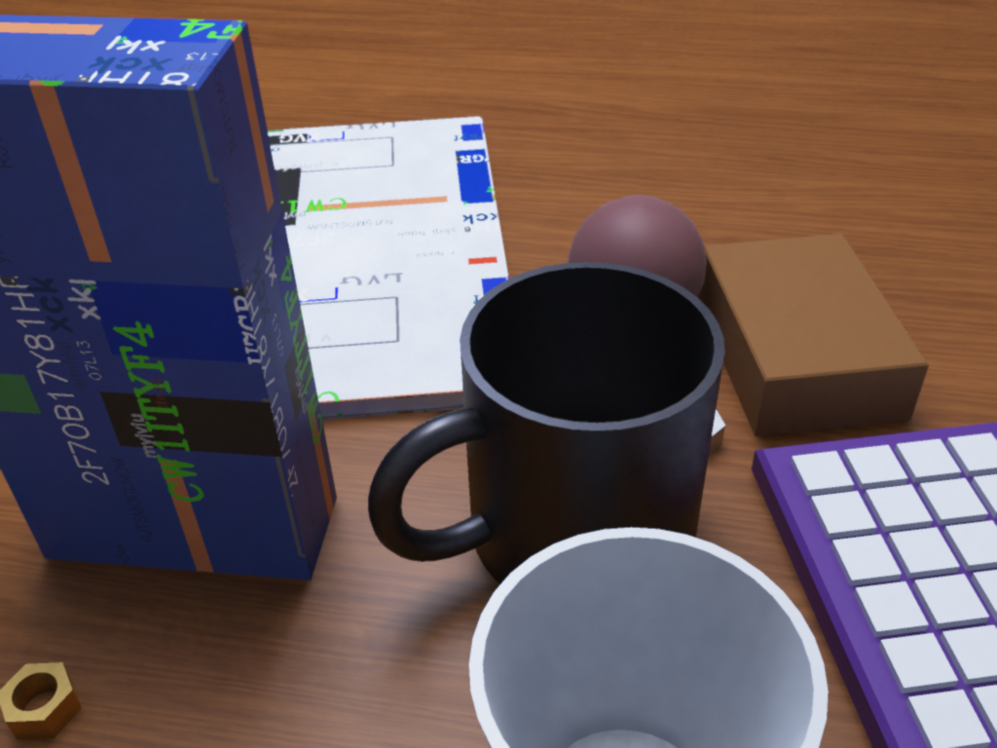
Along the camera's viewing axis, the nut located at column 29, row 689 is 0.314 m out.
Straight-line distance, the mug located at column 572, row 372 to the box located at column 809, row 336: 0.096 m.
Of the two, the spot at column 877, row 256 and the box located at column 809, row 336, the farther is the spot at column 877, row 256.
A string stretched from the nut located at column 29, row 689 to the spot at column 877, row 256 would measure 0.388 m.
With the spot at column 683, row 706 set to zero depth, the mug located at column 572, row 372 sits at 0.079 m.
